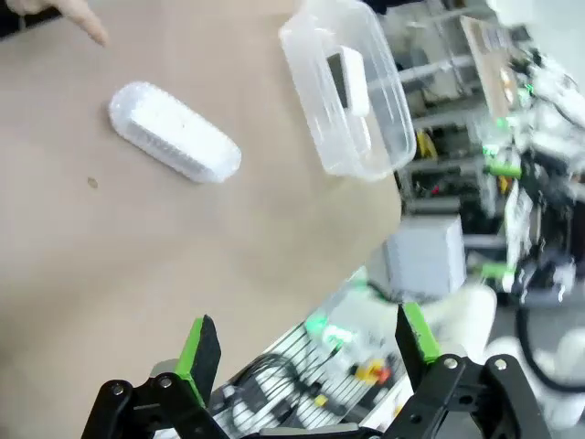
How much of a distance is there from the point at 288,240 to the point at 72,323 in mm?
360

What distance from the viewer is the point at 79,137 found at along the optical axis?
343mm

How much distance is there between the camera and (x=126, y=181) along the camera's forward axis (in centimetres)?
38.7

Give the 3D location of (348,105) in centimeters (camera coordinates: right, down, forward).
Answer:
(10.2, -20.9, 56.1)

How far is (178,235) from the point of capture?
1.427 feet

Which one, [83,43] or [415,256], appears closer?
[83,43]

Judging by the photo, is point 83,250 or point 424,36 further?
point 424,36

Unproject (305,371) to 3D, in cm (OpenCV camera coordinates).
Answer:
(3.5, 37.4, 77.5)

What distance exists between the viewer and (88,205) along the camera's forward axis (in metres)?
0.355

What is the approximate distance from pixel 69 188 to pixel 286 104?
373 millimetres

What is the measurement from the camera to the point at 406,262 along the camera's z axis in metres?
2.126

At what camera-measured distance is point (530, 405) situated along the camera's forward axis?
64 mm

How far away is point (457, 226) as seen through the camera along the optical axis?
1.956 m

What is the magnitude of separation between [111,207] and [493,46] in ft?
6.889

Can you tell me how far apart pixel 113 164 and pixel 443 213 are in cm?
210.6

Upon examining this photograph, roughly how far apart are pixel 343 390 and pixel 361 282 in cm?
33.5

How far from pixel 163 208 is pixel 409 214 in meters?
2.091

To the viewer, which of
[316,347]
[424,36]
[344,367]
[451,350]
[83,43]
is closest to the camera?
[451,350]

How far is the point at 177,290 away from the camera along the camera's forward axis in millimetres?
434

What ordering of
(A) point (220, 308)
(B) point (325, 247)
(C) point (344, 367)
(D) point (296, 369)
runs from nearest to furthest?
1. (A) point (220, 308)
2. (B) point (325, 247)
3. (D) point (296, 369)
4. (C) point (344, 367)

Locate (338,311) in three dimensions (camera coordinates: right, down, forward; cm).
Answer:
(11.6, 21.9, 79.6)

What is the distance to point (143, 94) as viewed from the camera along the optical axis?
1.063ft

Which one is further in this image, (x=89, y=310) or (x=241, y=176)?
(x=241, y=176)
